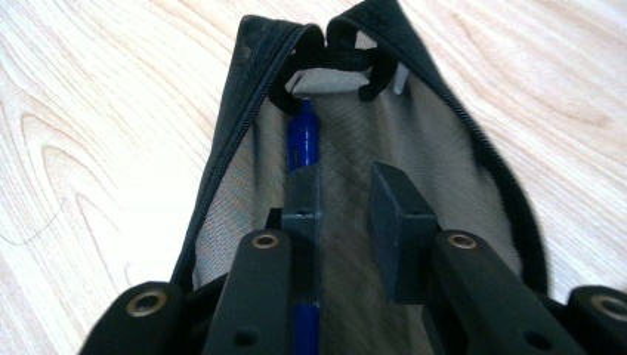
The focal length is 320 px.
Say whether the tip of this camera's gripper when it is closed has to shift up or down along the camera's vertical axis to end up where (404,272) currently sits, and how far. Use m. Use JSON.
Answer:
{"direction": "down", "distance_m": 0.017}

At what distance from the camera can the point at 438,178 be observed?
0.153 metres

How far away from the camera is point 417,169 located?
16.1 centimetres

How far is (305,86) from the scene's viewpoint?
17.7 cm

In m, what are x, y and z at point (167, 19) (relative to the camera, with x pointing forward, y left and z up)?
(0.203, 0.092, 0.100)

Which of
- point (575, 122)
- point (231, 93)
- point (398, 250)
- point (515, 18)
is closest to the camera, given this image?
point (398, 250)

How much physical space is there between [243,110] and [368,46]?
79 mm

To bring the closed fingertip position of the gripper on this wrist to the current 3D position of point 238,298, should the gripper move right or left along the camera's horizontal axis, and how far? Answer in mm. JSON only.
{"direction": "left", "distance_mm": 22}

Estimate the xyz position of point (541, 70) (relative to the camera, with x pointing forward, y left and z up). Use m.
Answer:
(0.173, -0.124, 0.058)

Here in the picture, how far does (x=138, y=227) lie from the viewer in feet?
0.539

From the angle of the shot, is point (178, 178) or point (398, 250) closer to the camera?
point (398, 250)

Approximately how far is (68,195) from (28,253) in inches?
1.32

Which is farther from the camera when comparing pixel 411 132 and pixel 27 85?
pixel 27 85

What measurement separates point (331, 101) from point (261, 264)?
12.9 cm

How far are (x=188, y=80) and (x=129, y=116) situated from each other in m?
0.039

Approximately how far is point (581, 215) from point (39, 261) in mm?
267

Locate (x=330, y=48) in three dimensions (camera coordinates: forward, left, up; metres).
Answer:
(0.144, -0.008, 0.058)

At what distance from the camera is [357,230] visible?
0.155 m

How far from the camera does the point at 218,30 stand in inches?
7.79

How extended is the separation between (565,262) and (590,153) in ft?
0.188

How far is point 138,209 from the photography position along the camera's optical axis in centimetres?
16.7

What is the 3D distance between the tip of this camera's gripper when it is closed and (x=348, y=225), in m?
0.048

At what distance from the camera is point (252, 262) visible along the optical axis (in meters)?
0.065

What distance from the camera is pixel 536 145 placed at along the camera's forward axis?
0.161 metres

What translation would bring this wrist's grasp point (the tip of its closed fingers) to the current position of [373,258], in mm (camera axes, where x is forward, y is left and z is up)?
(38, -19, -31)

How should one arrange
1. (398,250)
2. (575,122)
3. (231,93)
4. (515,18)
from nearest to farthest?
1. (398,250)
2. (231,93)
3. (575,122)
4. (515,18)

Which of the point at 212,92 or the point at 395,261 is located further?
the point at 212,92
